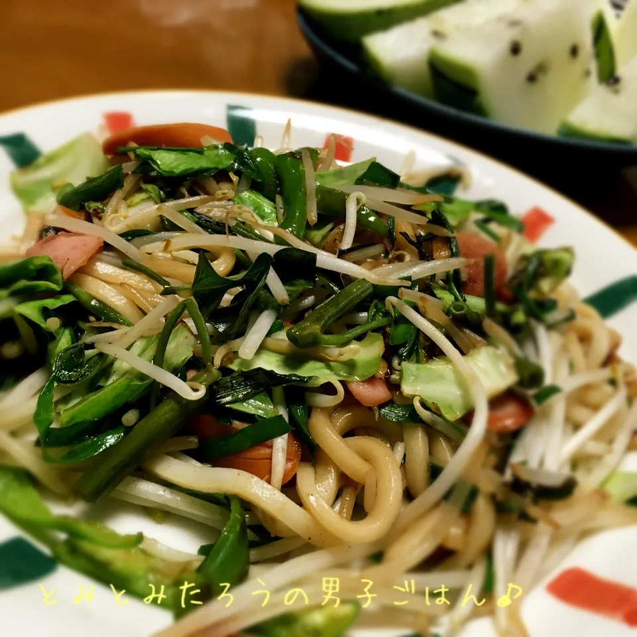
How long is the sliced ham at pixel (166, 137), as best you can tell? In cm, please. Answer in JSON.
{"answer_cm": 4.7}
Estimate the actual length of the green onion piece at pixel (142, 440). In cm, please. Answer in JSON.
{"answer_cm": 5.7}
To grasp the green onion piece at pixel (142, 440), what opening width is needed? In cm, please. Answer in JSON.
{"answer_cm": 0.8}
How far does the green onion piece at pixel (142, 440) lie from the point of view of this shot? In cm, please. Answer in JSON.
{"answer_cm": 26.2}
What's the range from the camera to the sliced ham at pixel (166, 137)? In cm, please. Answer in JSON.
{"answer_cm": 32.5}
